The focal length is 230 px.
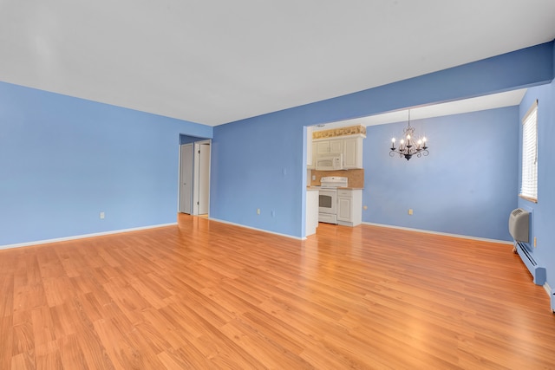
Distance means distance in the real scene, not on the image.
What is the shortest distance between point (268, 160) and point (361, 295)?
335 centimetres

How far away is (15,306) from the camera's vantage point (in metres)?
1.96

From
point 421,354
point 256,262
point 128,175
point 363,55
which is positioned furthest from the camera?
point 128,175

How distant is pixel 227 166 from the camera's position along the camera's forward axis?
5914 millimetres

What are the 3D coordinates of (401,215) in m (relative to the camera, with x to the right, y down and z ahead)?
(3.04, 0.75, 5.61)

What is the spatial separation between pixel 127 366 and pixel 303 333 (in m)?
1.13

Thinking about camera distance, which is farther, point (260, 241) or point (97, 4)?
point (260, 241)

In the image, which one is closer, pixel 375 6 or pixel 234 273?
pixel 375 6

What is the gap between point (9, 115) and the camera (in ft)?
11.5

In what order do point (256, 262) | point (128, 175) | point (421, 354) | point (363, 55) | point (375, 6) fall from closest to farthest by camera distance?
point (421, 354)
point (375, 6)
point (363, 55)
point (256, 262)
point (128, 175)

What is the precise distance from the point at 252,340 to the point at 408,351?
1.05m

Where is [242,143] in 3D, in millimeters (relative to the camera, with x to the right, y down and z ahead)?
(-856, -1015, 5555)

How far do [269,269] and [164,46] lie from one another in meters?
2.83

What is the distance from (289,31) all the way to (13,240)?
502 centimetres

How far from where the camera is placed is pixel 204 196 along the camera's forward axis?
23.1ft

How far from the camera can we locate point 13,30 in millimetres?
2209

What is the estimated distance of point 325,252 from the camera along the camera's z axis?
143 inches

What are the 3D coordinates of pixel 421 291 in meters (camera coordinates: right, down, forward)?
(1.51, 1.11, 2.38)

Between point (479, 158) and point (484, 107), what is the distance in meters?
1.00

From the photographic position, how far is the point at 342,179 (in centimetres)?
635

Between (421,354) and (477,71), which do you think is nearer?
(421,354)

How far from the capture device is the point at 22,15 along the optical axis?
1.99 metres

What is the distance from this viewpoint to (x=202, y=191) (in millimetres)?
7020
